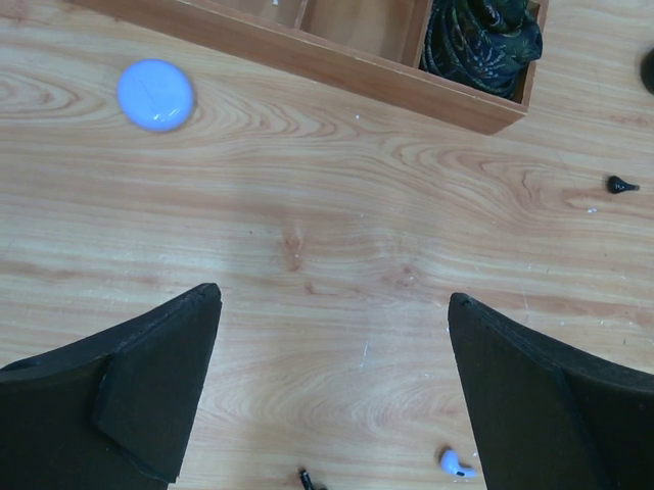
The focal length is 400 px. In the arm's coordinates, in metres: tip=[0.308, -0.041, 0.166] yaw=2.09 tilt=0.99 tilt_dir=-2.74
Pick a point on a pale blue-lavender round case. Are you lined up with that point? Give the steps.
Pale blue-lavender round case: at (155, 95)
Going straight down, the gripper lands at: (299, 294)
Error right in the image ~ -0.104 m
Error up in the image ~ 0.132 m
Image right, in the arm's axes = (cos(yaw), sin(yaw)) = (cos(2.09), sin(2.09)) = (-0.496, 0.868)
Image up, in the arm's axes = (-sin(yaw), cos(yaw)) = (-0.868, -0.496)
Move = error right * image right + error up * image up = -0.104 * (-0.496, 0.868) + 0.132 * (-0.868, -0.496) = (-0.063, -0.156) m
New position = tip + move = (0.308, -0.041) + (-0.063, -0.156) = (0.245, -0.197) m
Length of the move = sqrt((-0.063)**2 + (-0.156)**2) = 0.168 m
Lined up (within 0.02 m)? 0.168 >= 0.02, so no
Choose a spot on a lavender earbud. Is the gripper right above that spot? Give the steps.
Lavender earbud: at (455, 464)
Going straight down, the gripper lands at: (299, 294)
Error right in the image ~ 0.123 m
Error up in the image ~ -0.128 m
Image right, in the arm's axes = (cos(yaw), sin(yaw)) = (cos(2.09), sin(2.09)) = (-0.496, 0.868)
Image up, in the arm's axes = (-sin(yaw), cos(yaw)) = (-0.868, -0.496)
Move = error right * image right + error up * image up = 0.123 * (-0.496, 0.868) + (-0.128) * (-0.868, -0.496) = (0.050, 0.170) m
New position = tip + move = (0.308, -0.041) + (0.050, 0.170) = (0.358, 0.129) m
Length of the move = sqrt(0.050**2 + 0.170**2) = 0.177 m
Lined up (within 0.02 m)? 0.177 >= 0.02, so no
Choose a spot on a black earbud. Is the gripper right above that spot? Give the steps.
Black earbud: at (620, 185)
Going straight down, the gripper lands at: (299, 294)
Error right in the image ~ 0.274 m
Error up in the image ~ 0.099 m
Image right, in the arm's axes = (cos(yaw), sin(yaw)) = (cos(2.09), sin(2.09)) = (-0.496, 0.868)
Image up, in the arm's axes = (-sin(yaw), cos(yaw)) = (-0.868, -0.496)
Move = error right * image right + error up * image up = 0.274 * (-0.496, 0.868) + 0.099 * (-0.868, -0.496) = (-0.222, 0.189) m
New position = tip + move = (0.308, -0.041) + (-0.222, 0.189) = (0.086, 0.148) m
Length of the move = sqrt((-0.222)**2 + 0.189**2) = 0.292 m
Lined up (within 0.02 m)? 0.292 >= 0.02, so no
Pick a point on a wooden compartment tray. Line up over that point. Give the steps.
Wooden compartment tray: at (308, 60)
Going straight down, the gripper lands at: (299, 294)
Error right in the image ~ -0.001 m
Error up in the image ~ 0.167 m
Image right, in the arm's axes = (cos(yaw), sin(yaw)) = (cos(2.09), sin(2.09)) = (-0.496, 0.868)
Image up, in the arm's axes = (-sin(yaw), cos(yaw)) = (-0.868, -0.496)
Move = error right * image right + error up * image up = -0.001 * (-0.496, 0.868) + 0.167 * (-0.868, -0.496) = (-0.144, -0.084) m
New position = tip + move = (0.308, -0.041) + (-0.144, -0.084) = (0.164, -0.125) m
Length of the move = sqrt((-0.144)**2 + (-0.084)**2) = 0.167 m
Lined up before the move (within 0.02 m)? 0.167 >= 0.02, so no
